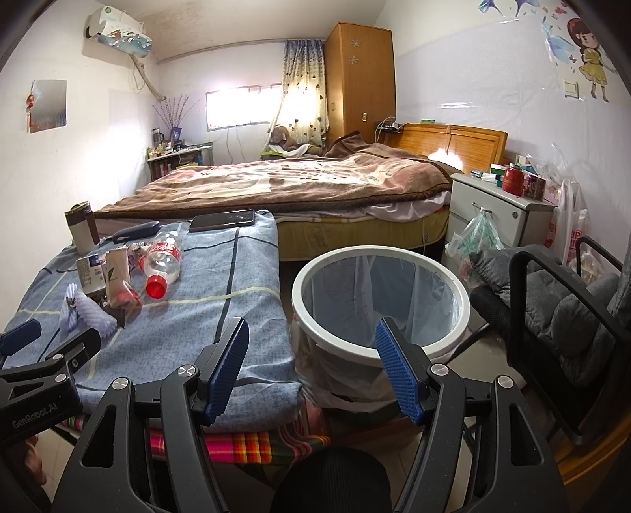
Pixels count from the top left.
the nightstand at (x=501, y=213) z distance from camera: 61.3 centimeters.
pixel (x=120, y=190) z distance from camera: 169.8 centimeters.
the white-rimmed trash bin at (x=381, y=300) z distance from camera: 42.8 centimeters.
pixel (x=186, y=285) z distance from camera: 32.9 centimeters.
